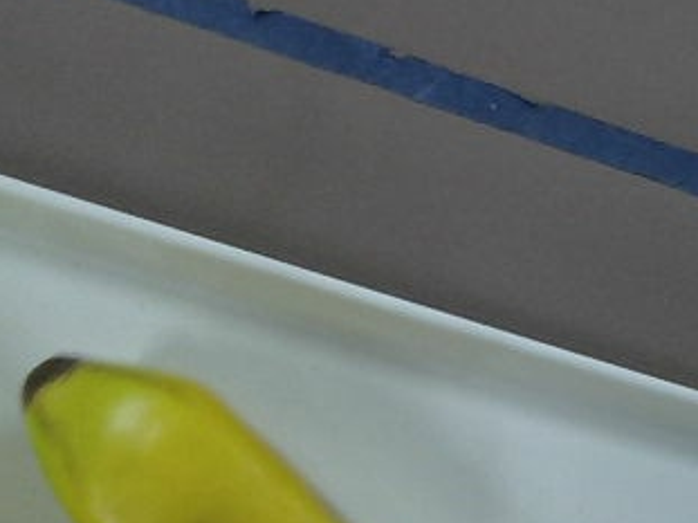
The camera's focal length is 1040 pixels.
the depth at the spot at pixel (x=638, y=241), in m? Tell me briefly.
About 0.230 m from the camera.
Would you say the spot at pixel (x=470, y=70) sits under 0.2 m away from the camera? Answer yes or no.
no
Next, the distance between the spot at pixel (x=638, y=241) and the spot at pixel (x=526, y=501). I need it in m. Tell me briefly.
Looks like 0.064 m.
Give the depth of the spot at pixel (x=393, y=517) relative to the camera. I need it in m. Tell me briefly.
Around 0.213 m.
